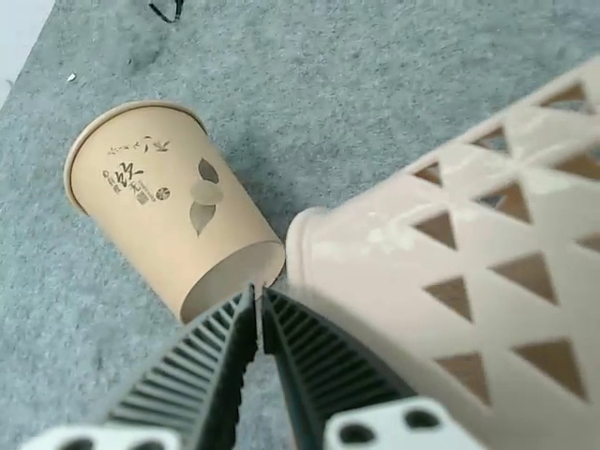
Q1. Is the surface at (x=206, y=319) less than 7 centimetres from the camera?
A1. No

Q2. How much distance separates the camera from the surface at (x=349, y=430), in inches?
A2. 2.8 inches

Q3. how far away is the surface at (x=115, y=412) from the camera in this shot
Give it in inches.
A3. 3.2 inches

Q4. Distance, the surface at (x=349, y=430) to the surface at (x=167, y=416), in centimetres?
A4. 3.4 centimetres

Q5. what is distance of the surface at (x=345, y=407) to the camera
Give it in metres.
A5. 0.080 metres

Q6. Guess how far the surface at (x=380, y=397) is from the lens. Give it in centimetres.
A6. 8.2 centimetres

